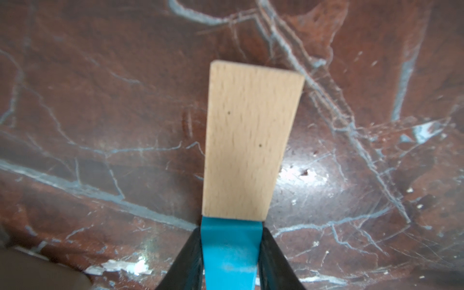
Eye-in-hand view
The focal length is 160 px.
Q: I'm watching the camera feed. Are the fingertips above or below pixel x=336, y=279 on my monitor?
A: above
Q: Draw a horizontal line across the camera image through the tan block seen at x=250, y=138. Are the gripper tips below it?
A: yes
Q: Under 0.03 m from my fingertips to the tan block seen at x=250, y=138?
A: no
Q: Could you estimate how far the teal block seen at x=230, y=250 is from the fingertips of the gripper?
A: 0.012 m
